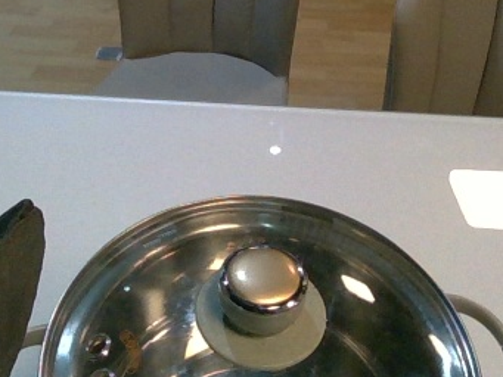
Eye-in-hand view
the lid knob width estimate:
0.042 metres
